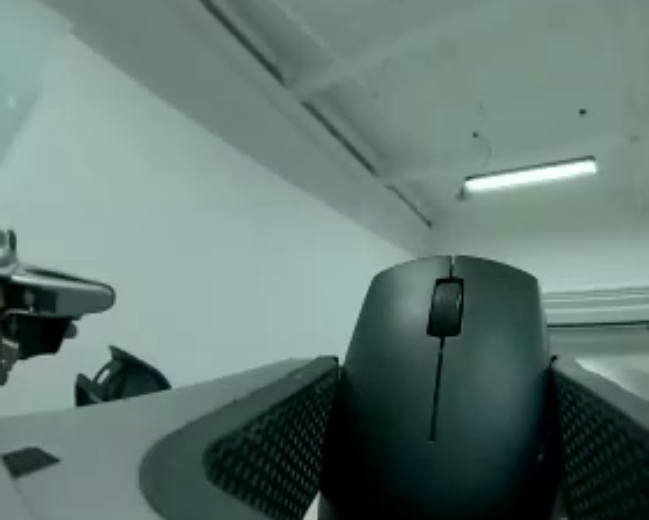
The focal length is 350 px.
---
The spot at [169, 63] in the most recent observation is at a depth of 7.8 feet.
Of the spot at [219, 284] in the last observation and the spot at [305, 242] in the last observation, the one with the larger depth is the spot at [305, 242] in the last observation.
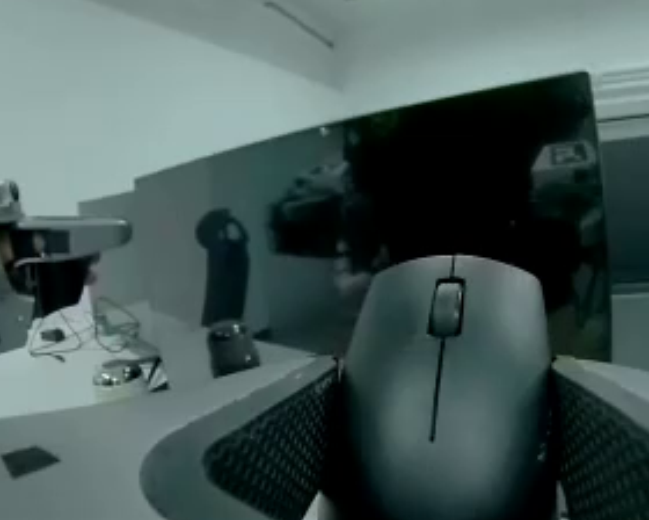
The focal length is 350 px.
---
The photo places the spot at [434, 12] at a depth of 9.6 feet.
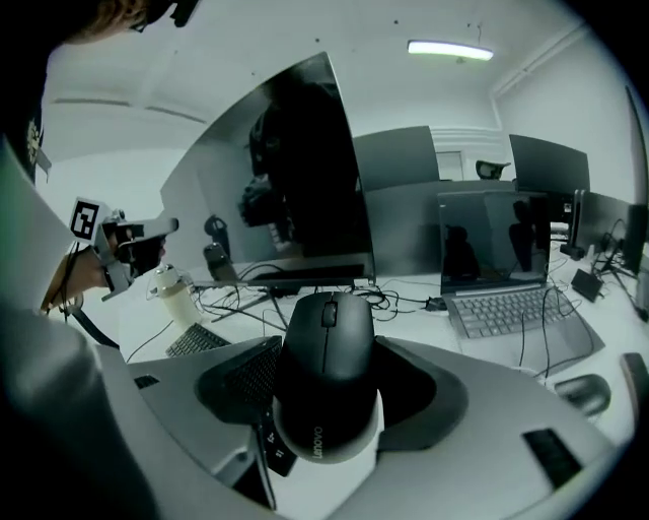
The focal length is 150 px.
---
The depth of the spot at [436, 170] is 1.4 feet.
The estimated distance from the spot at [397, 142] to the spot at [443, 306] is 1.7 feet.
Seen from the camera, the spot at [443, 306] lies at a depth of 0.9 feet.
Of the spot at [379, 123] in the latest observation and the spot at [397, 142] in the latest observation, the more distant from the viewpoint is the spot at [379, 123] in the latest observation.
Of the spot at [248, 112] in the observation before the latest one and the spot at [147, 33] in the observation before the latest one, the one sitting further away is the spot at [248, 112] in the observation before the latest one.
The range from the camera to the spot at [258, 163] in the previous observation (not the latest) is 1.2 feet.
